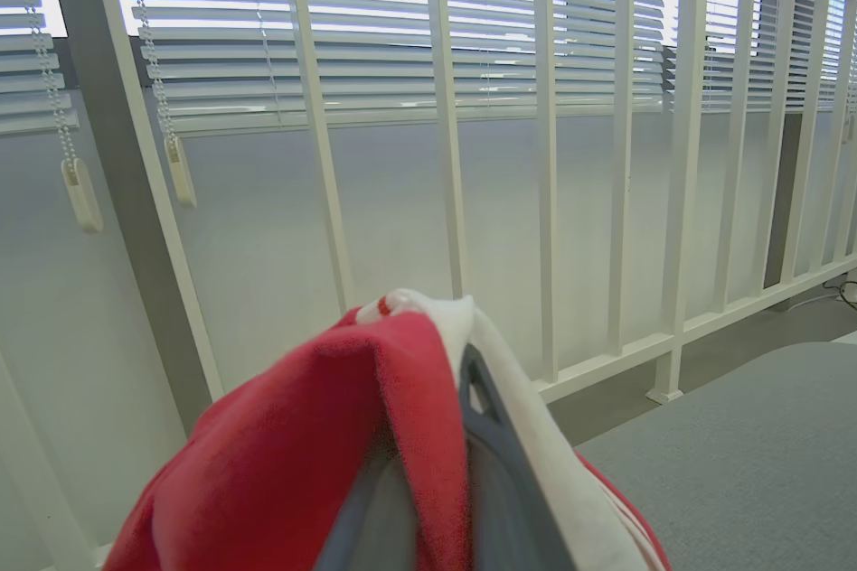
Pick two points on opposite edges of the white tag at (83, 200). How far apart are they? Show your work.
True span ~ 8.1 cm
Edge pixels: (72, 164), (93, 232)
Span in pixels = sqrt((93 - 72)**2 + (232 - 164)**2) = 71 px
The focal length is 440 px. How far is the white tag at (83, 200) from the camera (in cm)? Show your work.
Distance = focal length * true span / span in pixels = 440 * 8.1 / 71 = 50.2 cm
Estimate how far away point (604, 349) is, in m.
1.067
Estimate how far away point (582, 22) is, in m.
0.757
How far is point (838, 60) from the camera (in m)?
1.122
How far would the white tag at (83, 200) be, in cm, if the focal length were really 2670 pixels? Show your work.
Distance = focal length * true span / span in pixels = 2670 * 8.1 / 71 = 304.6 cm
